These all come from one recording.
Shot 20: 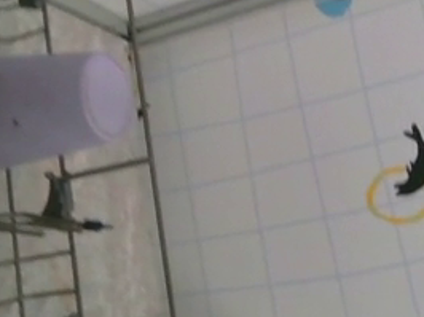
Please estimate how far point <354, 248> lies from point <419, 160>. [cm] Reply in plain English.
The real-world distance between point <354, 248> and point <419, 160> is approximately 13.1 cm.

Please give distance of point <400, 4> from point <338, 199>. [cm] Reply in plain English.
The distance from point <400, 4> to point <338, 199> is 25.2 cm.

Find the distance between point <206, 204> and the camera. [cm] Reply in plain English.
The distance from the camera to point <206, 204> is 83.4 cm.

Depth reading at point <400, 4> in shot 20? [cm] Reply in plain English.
The distance from the camera to point <400, 4> in shot 20 comes out to 75.1 cm.

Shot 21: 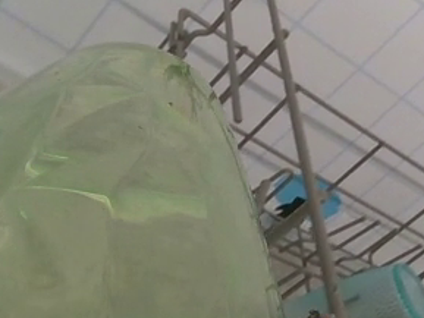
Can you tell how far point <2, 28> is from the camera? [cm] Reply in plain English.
Along the camera's viewing axis, point <2, 28> is 53.9 cm out.

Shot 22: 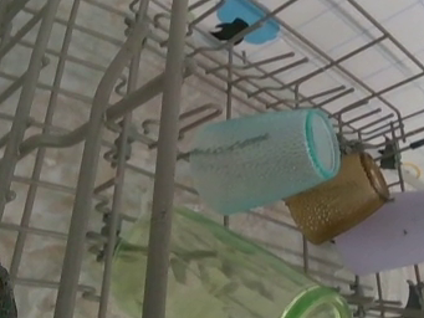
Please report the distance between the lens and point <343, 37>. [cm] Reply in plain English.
Point <343, 37> lies at roughly 58.9 cm from the camera.

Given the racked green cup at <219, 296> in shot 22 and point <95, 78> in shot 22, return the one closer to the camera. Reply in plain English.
Of the racked green cup at <219, 296> in shot 22 and point <95, 78> in shot 22, the shallower in depth is the racked green cup at <219, 296> in shot 22.

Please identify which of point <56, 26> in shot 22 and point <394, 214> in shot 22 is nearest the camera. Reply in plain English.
Weighing point <56, 26> in shot 22 against point <394, 214> in shot 22 for camera distance, the nearer is point <56, 26> in shot 22.

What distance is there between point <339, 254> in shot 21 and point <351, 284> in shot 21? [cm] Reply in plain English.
Measured point to point, point <339, 254> in shot 21 and point <351, 284> in shot 21 are 28.0 cm apart.

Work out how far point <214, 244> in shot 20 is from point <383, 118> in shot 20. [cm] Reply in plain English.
The segment joining point <214, 244> in shot 20 and point <383, 118> in shot 20 has a length of 26.8 cm.

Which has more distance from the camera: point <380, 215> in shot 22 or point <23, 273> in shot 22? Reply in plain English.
Of the pair point <23, 273> in shot 22 and point <380, 215> in shot 22, the one farther out is point <380, 215> in shot 22.

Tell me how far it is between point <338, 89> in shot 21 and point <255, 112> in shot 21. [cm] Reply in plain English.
The Euclidean distance from point <338, 89> in shot 21 to point <255, 112> in shot 21 measures 8.7 cm.

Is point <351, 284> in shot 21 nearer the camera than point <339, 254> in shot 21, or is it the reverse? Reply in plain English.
In the comparison between point <351, 284> in shot 21 and point <339, 254> in shot 21, the closer to the camera is point <351, 284> in shot 21.

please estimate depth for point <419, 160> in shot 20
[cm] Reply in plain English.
In camera coordinates, point <419, 160> in shot 20 has a depth of 73.2 cm.

